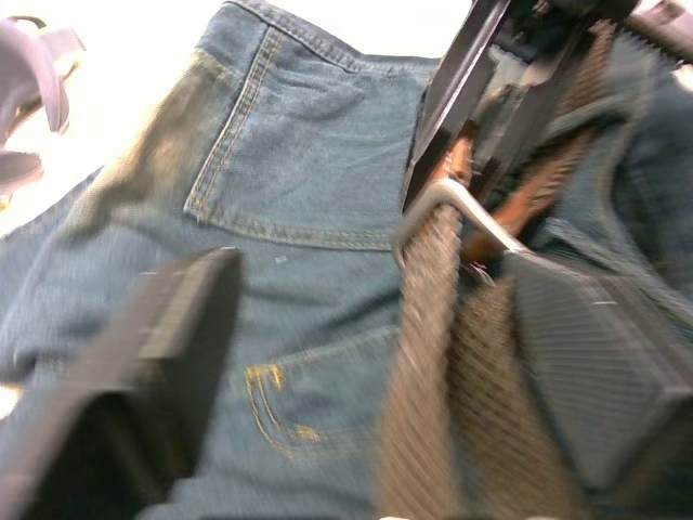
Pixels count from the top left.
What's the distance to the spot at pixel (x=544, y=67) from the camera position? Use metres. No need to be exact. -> Around 0.13 metres.
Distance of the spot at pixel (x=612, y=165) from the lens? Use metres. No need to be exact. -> Around 0.18 metres.
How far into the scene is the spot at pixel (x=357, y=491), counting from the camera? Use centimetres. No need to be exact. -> Approximately 16 centimetres.
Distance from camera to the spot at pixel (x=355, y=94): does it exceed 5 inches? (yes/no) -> yes
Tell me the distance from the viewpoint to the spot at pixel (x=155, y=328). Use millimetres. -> That's 66 millimetres.
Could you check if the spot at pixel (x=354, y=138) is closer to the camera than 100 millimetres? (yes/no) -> no
